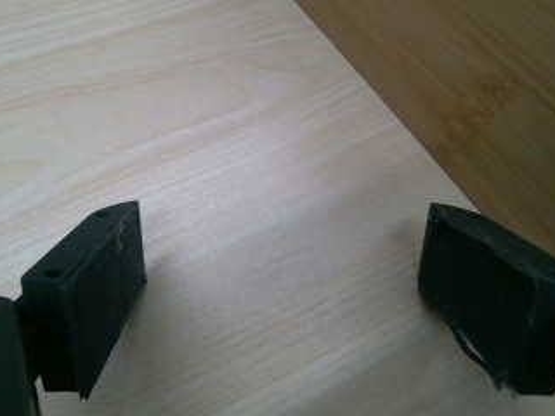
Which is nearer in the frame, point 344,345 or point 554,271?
point 554,271

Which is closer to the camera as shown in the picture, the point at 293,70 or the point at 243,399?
the point at 243,399

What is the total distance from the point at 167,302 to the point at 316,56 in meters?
0.105

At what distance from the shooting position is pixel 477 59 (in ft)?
0.317

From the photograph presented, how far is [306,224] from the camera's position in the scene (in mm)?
111

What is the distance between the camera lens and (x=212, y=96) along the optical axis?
13.3cm

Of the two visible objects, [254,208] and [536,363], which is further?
[254,208]

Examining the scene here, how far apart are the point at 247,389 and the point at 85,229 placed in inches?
2.06

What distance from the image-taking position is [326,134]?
12.7 centimetres

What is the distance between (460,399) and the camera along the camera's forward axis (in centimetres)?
9.1

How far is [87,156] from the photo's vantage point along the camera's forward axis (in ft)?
0.386

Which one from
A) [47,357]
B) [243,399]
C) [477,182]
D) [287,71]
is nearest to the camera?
[47,357]

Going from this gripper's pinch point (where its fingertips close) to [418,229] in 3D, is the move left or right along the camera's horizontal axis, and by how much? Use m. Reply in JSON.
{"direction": "right", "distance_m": 0.039}

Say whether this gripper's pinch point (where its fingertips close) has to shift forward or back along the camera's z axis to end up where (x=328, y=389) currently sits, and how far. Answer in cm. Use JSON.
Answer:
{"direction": "back", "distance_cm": 2.4}

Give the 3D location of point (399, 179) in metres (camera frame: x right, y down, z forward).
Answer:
(0.038, -0.009, 0.120)

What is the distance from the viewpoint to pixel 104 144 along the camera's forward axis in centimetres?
12.0

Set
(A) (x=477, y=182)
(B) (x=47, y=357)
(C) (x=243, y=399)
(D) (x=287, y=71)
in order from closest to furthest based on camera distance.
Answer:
(B) (x=47, y=357), (C) (x=243, y=399), (A) (x=477, y=182), (D) (x=287, y=71)

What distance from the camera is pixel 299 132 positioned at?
0.127 m

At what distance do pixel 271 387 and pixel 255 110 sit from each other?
87 mm

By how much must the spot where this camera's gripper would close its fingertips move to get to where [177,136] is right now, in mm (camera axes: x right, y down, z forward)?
(-35, -31, 9)

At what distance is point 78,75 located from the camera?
13.5cm

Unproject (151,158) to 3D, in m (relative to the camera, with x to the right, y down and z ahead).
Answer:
(-0.040, -0.016, 0.118)

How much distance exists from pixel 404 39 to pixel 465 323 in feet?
0.271

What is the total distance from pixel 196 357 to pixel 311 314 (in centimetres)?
3.1

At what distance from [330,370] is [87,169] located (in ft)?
0.303

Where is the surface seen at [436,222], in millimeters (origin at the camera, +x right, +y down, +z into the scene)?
(35, 3, 86)

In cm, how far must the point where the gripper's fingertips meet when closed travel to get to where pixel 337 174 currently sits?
2.5
